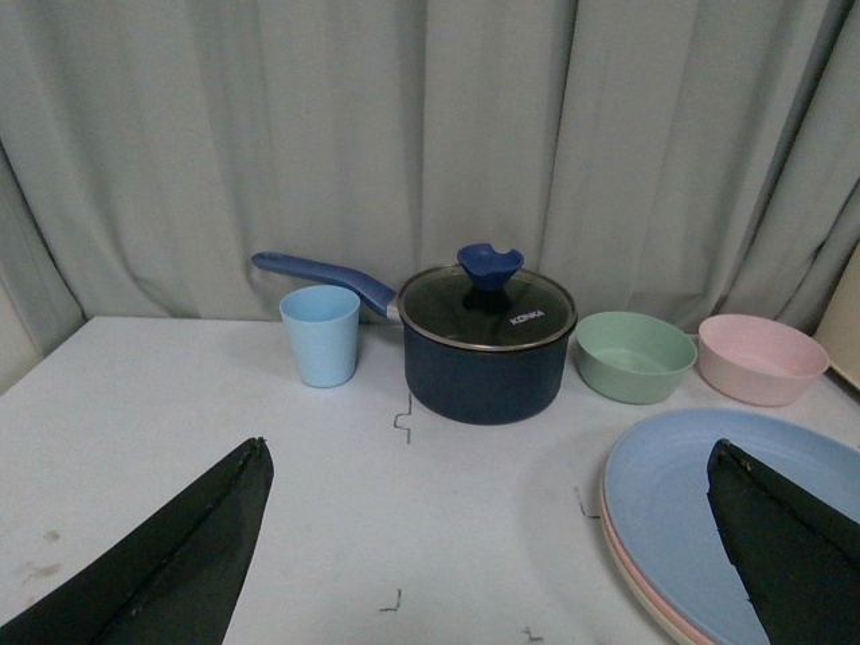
- Lateral offset direction of the blue plate at (667, 489) relative to the TCP: left or right?
- Right.
- What's the approach-axis offset to the blue plate at (667, 489) from the fingertips?
- ~8.8 inches.
